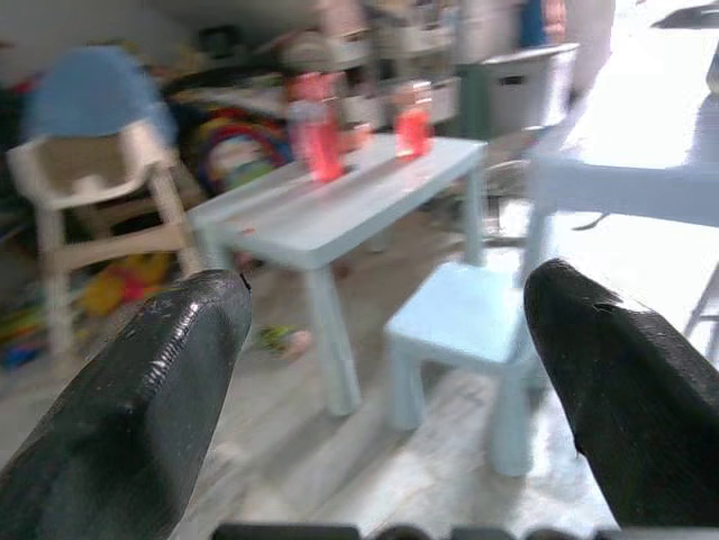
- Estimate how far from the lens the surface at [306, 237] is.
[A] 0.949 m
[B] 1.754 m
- [A] 0.949 m
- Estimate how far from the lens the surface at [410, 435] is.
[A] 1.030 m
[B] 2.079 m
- [A] 1.030 m
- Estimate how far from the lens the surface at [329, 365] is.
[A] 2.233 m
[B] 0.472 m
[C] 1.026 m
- [C] 1.026 m
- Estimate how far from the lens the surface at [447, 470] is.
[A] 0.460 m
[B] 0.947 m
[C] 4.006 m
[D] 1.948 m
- [B] 0.947 m
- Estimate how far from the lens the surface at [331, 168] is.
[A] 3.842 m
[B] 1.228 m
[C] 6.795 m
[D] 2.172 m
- [B] 1.228 m
